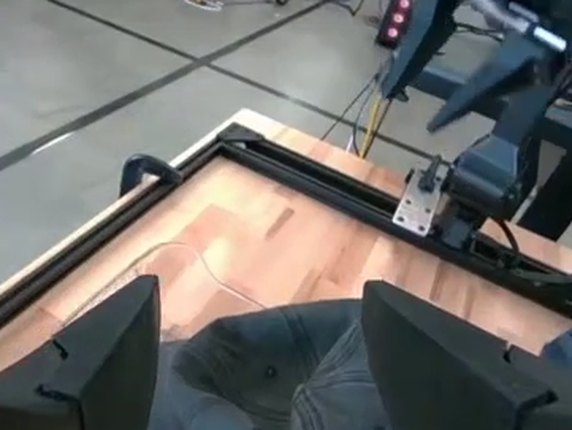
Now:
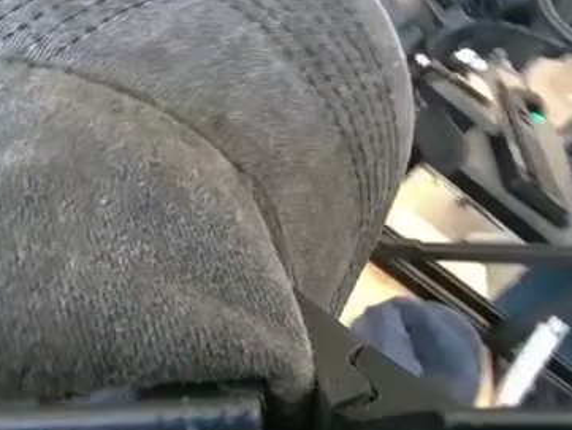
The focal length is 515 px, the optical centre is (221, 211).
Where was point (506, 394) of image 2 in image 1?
out of view
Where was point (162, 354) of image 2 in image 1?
moved
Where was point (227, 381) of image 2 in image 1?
on the gripper
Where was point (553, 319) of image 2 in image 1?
out of view
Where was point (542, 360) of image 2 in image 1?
out of view
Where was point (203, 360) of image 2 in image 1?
on the gripper
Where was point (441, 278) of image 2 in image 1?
out of view
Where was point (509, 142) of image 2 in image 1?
out of view
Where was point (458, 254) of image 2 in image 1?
out of view
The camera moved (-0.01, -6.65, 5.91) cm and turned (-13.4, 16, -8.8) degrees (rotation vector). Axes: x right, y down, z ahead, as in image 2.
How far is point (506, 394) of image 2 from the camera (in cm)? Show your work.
Match in image 1: out of view, so can't triangulate
Depth ≈ 66.0 cm
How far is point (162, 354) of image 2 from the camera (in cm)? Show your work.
Match in image 1: it moved, so can't triangulate
Depth ≈ 6.9 cm
